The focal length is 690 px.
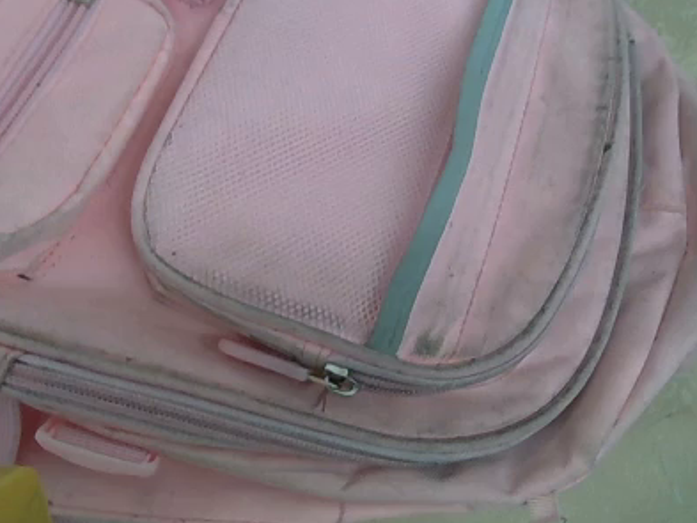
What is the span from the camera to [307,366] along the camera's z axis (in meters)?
0.211

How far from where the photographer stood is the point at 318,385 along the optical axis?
216 mm

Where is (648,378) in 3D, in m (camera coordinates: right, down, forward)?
(0.104, 0.041, 0.236)

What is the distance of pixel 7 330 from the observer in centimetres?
20.2

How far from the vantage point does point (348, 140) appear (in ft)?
0.770

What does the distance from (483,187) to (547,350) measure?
0.202ft

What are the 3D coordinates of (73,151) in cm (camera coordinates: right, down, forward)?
(-8.3, -3.4, 21.2)

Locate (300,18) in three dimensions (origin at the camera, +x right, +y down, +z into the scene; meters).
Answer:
(-0.017, -0.089, 0.252)

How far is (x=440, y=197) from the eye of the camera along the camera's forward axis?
23.0 cm

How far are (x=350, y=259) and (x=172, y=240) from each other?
0.054 meters

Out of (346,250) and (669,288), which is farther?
(669,288)

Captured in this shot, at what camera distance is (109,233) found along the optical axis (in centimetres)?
21.5

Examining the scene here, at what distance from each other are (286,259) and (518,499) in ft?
0.354

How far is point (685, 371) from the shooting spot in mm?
310

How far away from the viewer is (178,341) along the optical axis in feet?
0.697

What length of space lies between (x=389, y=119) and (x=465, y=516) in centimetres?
15.2

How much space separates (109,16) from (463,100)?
125 millimetres

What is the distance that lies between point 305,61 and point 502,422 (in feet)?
0.467

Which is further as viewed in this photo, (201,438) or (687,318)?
(687,318)

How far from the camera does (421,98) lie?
0.249m
